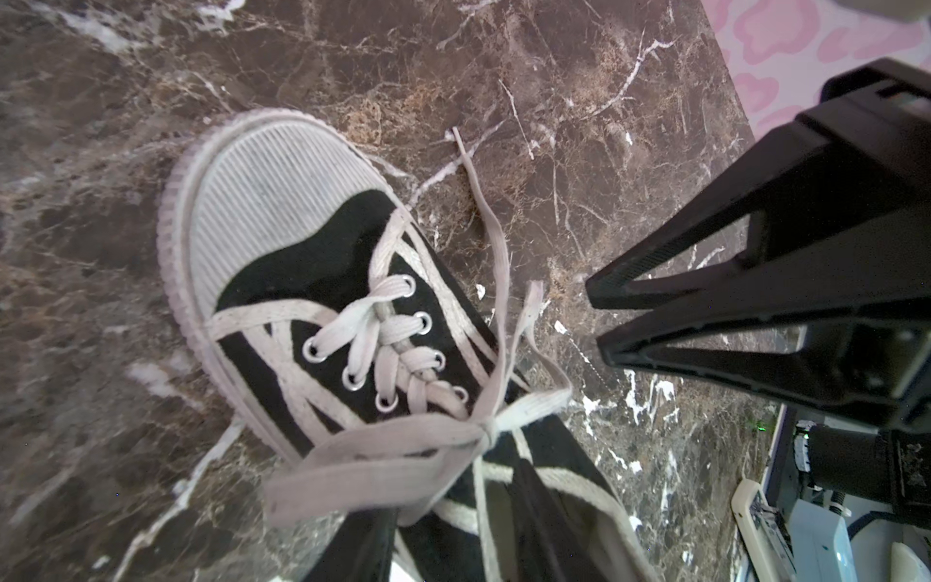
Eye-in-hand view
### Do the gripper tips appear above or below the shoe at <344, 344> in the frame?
Below.

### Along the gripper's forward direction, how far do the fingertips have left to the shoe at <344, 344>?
~0.036 m.

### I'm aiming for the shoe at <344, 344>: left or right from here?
Left.

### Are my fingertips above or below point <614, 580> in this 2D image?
Above.

